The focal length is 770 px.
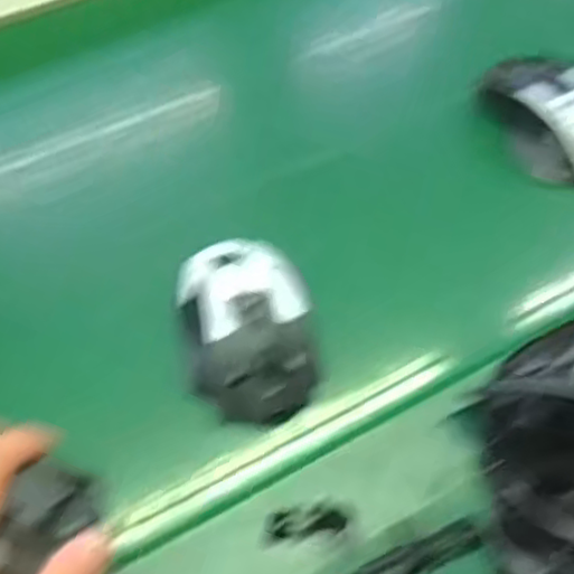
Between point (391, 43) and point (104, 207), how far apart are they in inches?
13.95

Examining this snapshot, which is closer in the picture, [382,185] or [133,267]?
[133,267]

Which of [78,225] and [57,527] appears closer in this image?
[57,527]

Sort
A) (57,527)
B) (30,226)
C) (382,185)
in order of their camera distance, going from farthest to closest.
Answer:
(382,185)
(30,226)
(57,527)

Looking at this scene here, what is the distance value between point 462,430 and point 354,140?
0.420m

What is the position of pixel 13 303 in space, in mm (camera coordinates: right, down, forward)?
(-186, 11, 518)

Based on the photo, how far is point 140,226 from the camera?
0.620 m

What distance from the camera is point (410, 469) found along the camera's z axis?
1.323ft

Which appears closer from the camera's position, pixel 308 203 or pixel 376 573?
pixel 376 573

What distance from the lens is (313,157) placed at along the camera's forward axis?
75.0 cm

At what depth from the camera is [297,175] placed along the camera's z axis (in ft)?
2.432

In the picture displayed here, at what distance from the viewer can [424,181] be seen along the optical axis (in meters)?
0.814

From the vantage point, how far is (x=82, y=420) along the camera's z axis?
23.69 inches

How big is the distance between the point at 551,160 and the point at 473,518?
0.839ft

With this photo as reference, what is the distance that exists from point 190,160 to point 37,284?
179 mm

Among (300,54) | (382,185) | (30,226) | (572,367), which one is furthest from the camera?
(382,185)

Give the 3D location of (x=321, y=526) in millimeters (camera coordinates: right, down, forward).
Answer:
(17, 120, 380)

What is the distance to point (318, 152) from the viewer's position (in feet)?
2.469

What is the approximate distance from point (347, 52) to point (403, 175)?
137mm

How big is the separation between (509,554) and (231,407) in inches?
6.27

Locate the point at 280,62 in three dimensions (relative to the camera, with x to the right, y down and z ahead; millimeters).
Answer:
(-6, -198, 695)

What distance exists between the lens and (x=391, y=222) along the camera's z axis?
0.800 meters

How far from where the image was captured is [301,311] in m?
0.421
